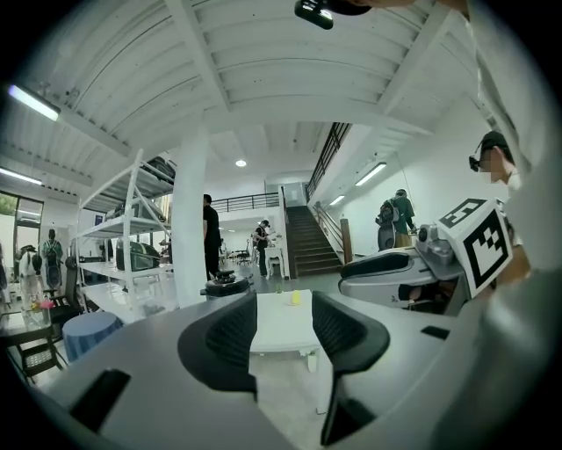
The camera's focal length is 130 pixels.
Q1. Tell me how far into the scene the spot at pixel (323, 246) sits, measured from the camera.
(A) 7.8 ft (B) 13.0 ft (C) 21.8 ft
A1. B

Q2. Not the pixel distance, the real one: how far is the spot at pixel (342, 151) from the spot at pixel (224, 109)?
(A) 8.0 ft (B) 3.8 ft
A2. A

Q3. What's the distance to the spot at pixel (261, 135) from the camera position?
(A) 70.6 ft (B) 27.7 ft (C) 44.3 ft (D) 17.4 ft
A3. D

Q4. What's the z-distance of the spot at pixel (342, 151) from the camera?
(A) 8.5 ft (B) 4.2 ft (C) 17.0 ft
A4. A

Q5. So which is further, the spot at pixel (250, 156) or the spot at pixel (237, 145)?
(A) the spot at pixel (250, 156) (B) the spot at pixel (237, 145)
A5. A

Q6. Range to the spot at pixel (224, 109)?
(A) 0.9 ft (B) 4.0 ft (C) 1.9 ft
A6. B

